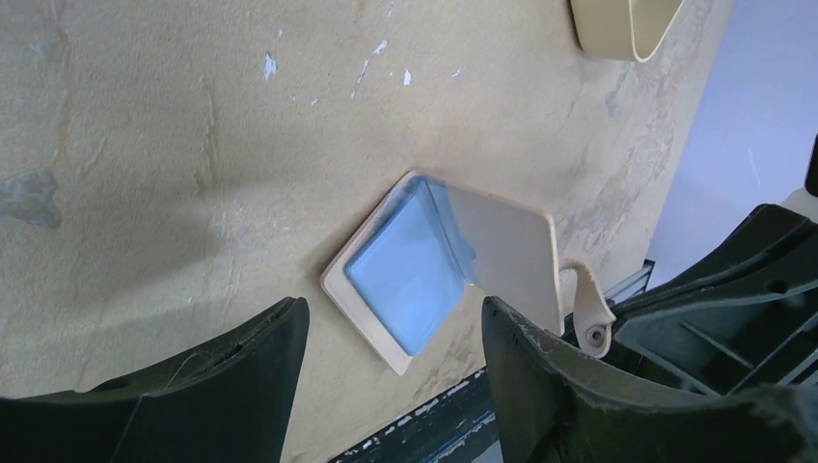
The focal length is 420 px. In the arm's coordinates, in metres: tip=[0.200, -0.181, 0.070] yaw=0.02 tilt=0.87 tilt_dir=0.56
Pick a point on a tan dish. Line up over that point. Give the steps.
Tan dish: at (623, 26)
Going straight down, the gripper lands at: (298, 249)
Gap right in the image: about 0.219 m
Gap up in the image: about 0.099 m
Image right, in the arm's axes = (cos(yaw), sin(yaw)) = (cos(0.02), sin(0.02)) = (1.000, 0.020)
Image up, in the arm's axes = (-sin(yaw), cos(yaw)) = (-0.020, 1.000)
Move = gap right * image right + gap up * image up = 0.219 * (1.000, 0.020) + 0.099 * (-0.020, 1.000) = (0.217, 0.103) m
Target = tip + move = (0.200, -0.181) + (0.217, 0.103) = (0.417, -0.078) m
Distance to move = sqrt(0.217^2 + 0.103^2) = 0.240 m
Already lined up (within 0.02 m)? 0.240 >= 0.02, so no
